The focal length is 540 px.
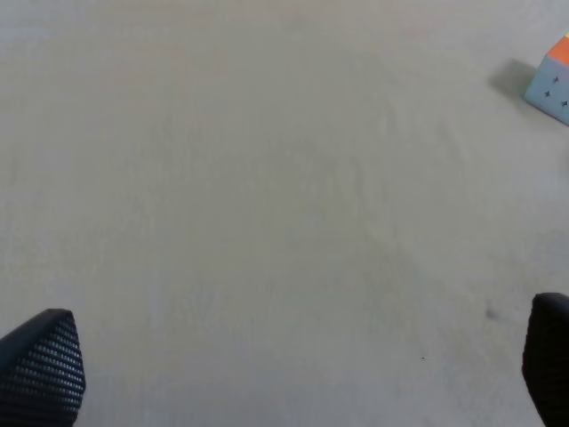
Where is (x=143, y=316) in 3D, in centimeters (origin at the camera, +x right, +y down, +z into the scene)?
(-9.8, 6.9, 37.2)

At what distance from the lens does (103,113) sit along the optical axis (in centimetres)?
47.1

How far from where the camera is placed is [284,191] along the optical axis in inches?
17.30

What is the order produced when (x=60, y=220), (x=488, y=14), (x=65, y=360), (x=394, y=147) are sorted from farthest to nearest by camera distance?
(x=488, y=14)
(x=394, y=147)
(x=60, y=220)
(x=65, y=360)

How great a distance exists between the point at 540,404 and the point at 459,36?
519 mm

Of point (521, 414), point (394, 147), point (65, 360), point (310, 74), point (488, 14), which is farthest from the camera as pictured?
point (488, 14)

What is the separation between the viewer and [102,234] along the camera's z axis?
1.328ft

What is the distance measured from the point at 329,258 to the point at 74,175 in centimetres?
21.2

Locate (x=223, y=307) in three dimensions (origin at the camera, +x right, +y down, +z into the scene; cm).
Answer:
(-4.5, 6.5, 38.0)

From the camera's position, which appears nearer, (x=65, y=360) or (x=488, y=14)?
(x=65, y=360)

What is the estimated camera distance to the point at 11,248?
1.288ft

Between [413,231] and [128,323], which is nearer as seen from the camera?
[128,323]

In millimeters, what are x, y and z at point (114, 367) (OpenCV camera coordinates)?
(-111, 99, 352)

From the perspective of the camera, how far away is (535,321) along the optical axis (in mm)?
116

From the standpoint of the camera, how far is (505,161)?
1.562 feet

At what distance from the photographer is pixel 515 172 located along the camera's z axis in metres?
0.47

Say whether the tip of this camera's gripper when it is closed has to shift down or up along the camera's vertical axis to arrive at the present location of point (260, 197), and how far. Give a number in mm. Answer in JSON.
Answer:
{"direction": "up", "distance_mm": 42}

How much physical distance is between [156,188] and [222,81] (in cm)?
13.3

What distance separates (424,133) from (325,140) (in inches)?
3.55

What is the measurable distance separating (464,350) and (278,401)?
133 millimetres

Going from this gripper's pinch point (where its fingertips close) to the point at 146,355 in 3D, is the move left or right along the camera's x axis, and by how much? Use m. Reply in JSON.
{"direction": "left", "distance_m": 0.096}

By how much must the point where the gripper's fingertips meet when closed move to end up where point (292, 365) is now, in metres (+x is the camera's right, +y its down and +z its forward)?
(0.000, 0.072, 0.241)

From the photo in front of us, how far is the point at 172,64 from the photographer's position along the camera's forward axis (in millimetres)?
511

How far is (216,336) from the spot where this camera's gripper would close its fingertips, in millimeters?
259

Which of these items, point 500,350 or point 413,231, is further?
point 413,231

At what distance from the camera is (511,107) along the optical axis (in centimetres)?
51.4

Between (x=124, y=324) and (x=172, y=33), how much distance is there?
0.30m
